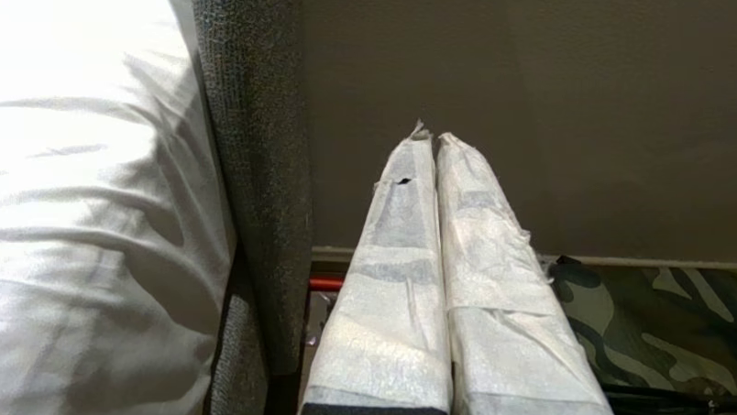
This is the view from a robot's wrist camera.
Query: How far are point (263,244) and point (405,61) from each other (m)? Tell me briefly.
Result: That's roughly 0.309m.
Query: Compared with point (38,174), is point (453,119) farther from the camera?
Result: yep
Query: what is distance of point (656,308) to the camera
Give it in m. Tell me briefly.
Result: Depth: 0.747m.
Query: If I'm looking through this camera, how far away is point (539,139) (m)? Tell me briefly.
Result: Close to 0.801m.
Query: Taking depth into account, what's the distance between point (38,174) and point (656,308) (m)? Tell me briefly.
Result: I get 0.704m.
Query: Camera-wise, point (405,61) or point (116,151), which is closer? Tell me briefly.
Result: Point (116,151), I think.
